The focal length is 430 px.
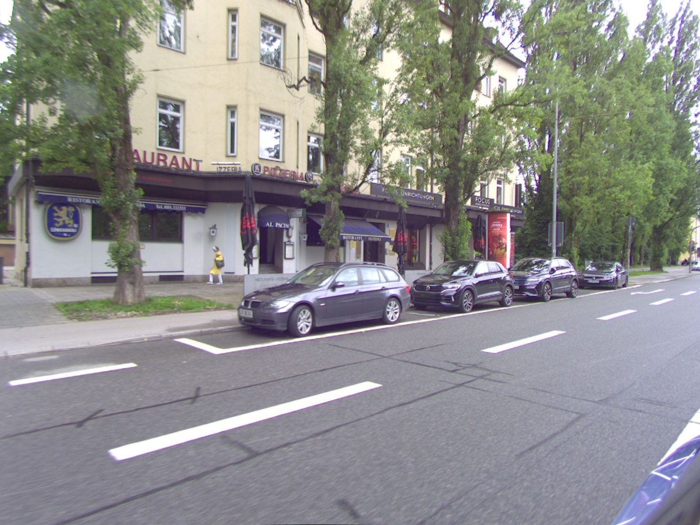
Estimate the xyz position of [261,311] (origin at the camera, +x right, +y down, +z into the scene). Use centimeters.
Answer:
(-173, 92, 838)

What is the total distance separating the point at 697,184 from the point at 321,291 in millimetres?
53978

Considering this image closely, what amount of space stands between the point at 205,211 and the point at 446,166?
437 inches

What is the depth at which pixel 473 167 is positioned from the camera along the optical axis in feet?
70.4

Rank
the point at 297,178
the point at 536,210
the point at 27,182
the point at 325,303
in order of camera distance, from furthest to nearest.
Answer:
1. the point at 536,210
2. the point at 297,178
3. the point at 27,182
4. the point at 325,303

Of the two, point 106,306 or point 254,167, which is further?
point 254,167

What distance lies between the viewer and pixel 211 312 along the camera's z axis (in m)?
10.9

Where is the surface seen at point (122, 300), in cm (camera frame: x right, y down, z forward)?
(-610, 99, 1122)

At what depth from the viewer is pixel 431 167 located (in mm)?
20304

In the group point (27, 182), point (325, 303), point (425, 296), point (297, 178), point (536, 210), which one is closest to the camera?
point (325, 303)

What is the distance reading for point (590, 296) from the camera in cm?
1852

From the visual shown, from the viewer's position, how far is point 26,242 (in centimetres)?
1529

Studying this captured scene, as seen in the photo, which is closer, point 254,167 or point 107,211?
point 107,211

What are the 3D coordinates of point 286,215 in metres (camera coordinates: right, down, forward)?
(-3.00, -2.12, 20.22)

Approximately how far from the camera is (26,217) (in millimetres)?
15293

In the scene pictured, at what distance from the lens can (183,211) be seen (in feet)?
62.2

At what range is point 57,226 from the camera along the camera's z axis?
15407 mm

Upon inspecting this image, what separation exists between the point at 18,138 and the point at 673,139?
156ft

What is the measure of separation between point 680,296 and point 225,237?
746 inches

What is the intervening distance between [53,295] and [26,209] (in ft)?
16.1

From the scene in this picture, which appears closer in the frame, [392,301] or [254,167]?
[392,301]

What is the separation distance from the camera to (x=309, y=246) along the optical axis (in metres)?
23.9

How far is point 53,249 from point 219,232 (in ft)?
21.6
